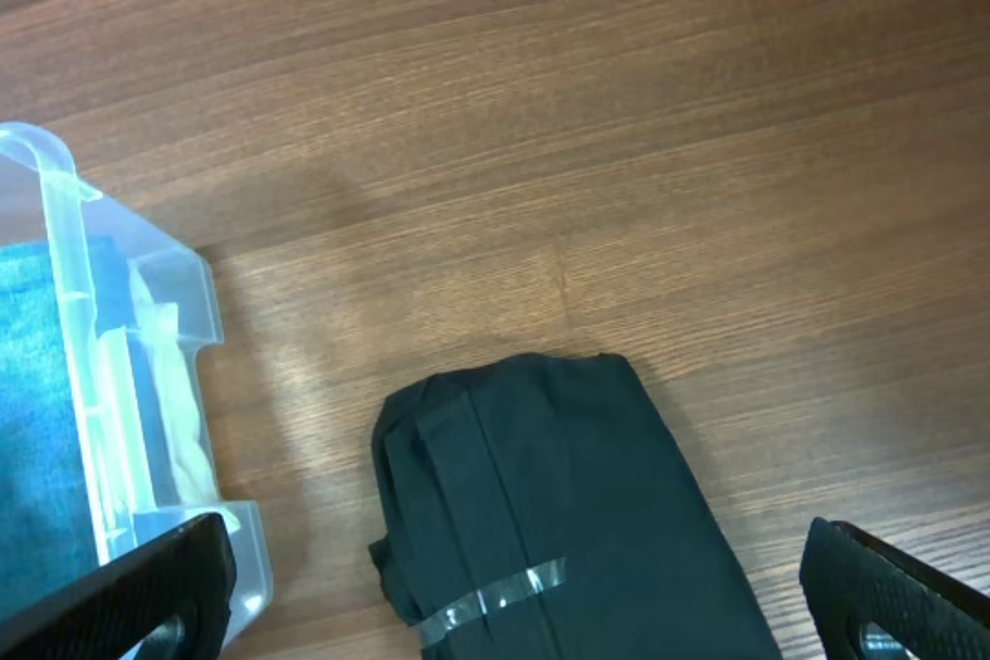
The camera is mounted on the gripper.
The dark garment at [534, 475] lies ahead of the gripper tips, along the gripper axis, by 18.2 cm.
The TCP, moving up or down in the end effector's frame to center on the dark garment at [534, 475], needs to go 13.1 cm down.
